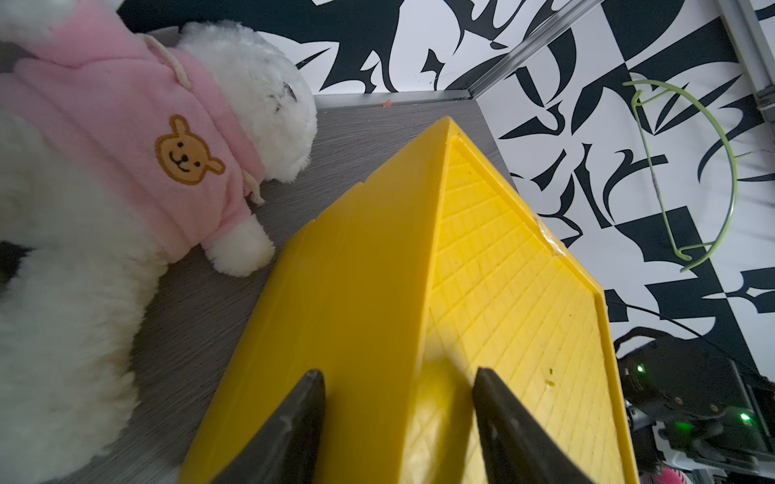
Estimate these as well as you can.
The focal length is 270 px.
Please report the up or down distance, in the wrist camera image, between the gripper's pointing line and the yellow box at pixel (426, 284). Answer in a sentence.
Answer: I'd say 33mm up.
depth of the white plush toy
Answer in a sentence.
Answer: The camera is 152mm from the white plush toy.
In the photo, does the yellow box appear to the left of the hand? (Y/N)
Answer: N.
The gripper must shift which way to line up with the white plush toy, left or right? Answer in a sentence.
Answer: For the white plush toy, it's left.
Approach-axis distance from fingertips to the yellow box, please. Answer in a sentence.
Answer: That'd be 11mm.
